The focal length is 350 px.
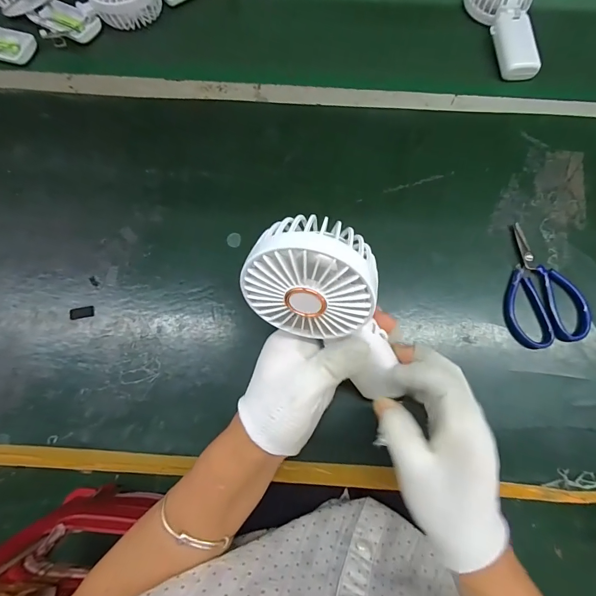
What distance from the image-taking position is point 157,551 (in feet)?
0.97

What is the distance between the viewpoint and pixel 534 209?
0.36 meters

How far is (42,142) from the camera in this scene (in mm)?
410

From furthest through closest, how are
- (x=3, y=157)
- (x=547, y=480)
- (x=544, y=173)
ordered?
(x=3, y=157), (x=544, y=173), (x=547, y=480)

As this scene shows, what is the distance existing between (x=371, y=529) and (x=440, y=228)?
314 millimetres

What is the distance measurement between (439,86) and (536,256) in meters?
0.37

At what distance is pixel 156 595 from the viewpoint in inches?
10.24

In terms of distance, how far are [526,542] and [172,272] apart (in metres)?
1.12

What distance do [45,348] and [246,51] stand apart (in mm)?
497

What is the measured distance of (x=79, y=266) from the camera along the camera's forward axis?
387 mm

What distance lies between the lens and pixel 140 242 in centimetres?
38.9

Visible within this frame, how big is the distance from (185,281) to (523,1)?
0.55 metres

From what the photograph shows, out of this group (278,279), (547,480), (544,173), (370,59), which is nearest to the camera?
(278,279)

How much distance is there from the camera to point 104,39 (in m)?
0.47

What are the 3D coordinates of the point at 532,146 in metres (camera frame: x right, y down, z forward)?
(0.270, -0.175, 0.367)

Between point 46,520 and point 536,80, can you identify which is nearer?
point 536,80

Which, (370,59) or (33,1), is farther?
(370,59)

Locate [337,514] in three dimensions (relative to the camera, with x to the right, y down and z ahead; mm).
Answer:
(41, 211, 364)

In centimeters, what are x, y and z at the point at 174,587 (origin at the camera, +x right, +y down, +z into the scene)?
(-8.4, 19.8, 26.9)

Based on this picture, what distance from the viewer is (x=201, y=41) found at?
0.50 metres

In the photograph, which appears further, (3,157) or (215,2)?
(215,2)

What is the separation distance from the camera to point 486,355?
13.33 inches

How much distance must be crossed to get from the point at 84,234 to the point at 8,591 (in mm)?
503
